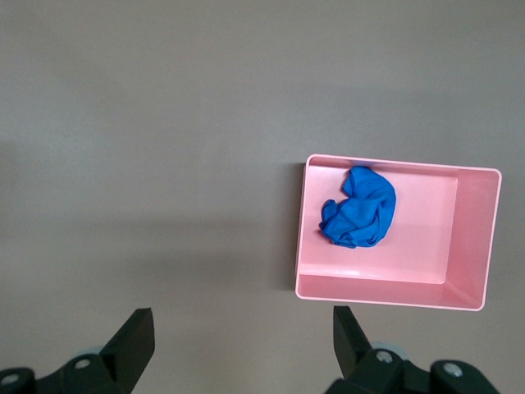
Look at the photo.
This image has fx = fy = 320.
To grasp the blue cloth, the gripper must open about 9.9 centimeters.
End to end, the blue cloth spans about 15.3 centimeters.
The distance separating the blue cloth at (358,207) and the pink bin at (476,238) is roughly 21.3 centimeters.
